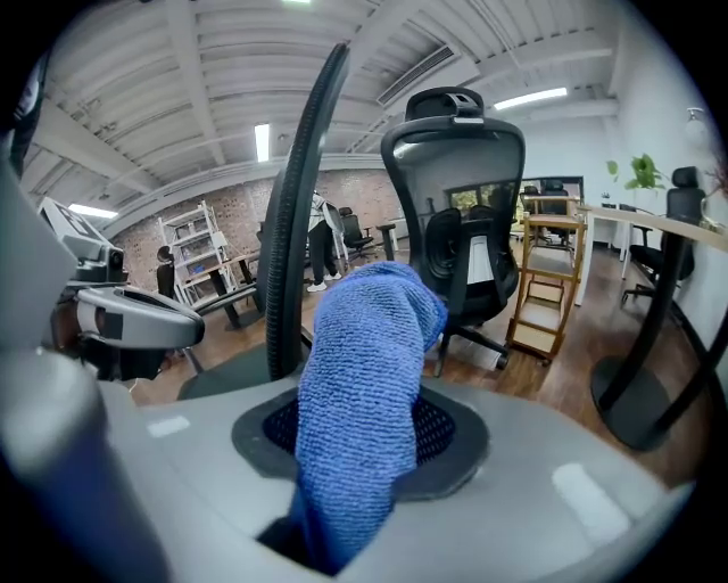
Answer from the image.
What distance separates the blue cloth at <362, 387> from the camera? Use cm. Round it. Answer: 5
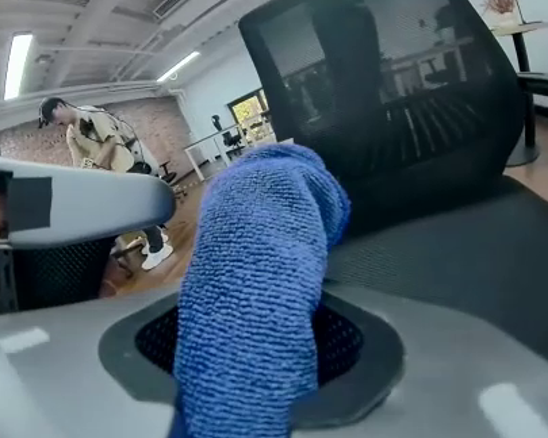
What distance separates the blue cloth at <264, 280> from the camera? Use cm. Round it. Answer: 6
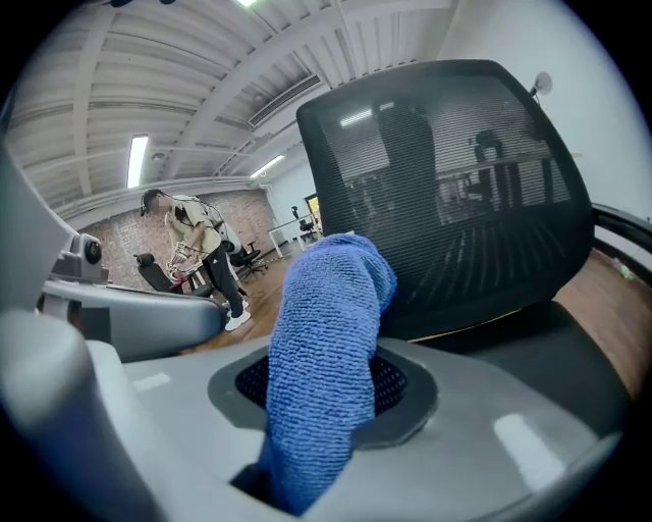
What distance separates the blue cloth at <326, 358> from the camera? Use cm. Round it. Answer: 5
